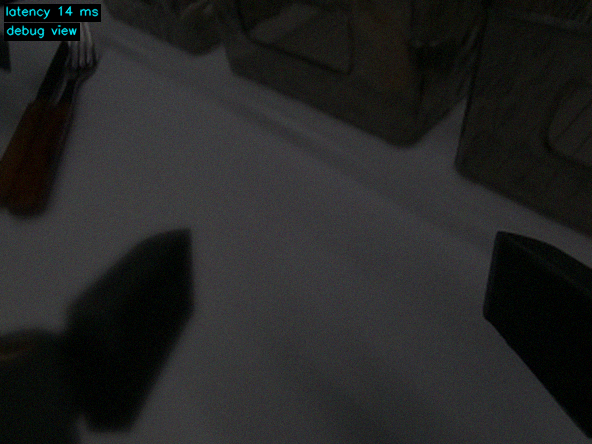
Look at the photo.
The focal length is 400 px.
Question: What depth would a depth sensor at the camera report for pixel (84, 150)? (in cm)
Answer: I'd estimate 24.7 centimetres.

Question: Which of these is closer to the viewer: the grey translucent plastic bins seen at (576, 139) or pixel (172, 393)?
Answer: Pixel (172, 393), I think.

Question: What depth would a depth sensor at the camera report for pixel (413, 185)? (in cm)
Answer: It's roughly 18.8 centimetres from the lens.

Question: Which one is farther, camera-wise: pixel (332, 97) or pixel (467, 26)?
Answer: Probably pixel (332, 97).

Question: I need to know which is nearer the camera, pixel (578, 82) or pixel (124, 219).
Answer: Pixel (578, 82) is in front.

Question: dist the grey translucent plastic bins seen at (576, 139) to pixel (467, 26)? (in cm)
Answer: About 7.5 centimetres, straight-line.

